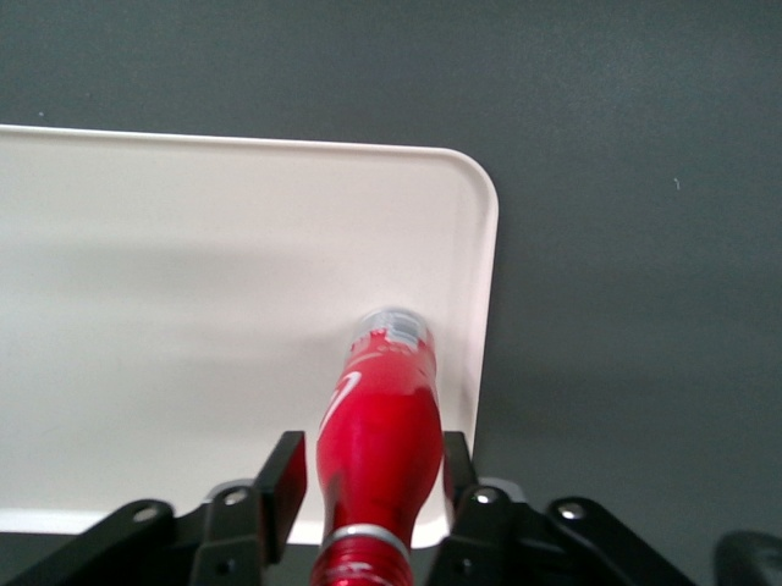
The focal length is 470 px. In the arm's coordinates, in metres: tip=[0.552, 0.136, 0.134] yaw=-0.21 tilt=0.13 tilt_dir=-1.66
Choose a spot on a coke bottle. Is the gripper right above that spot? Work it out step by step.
Coke bottle: pixel (380, 414)
Where the gripper would land: (367, 455)
Gap right in the picture ~ 0.004 m
Gap up in the picture ~ 0.009 m
Picture right, in the arm's axes = (cos(yaw), sin(yaw)) = (cos(-0.21), sin(-0.21)) = (0.978, -0.208)
Picture up, in the arm's axes = (-sin(yaw), cos(yaw)) = (0.208, 0.978)
Move = gap right * picture right + gap up * picture up = 0.004 * (0.978, -0.208) + 0.009 * (0.208, 0.978) = (0.006, 0.008) m
New position = tip + move = (0.552, 0.136) + (0.006, 0.008) = (0.558, 0.144) m
Length of the move = sqrt(0.006**2 + 0.008**2) = 0.010 m
Lined up (within 0.02 m)? 0.010 < 0.02, so yes
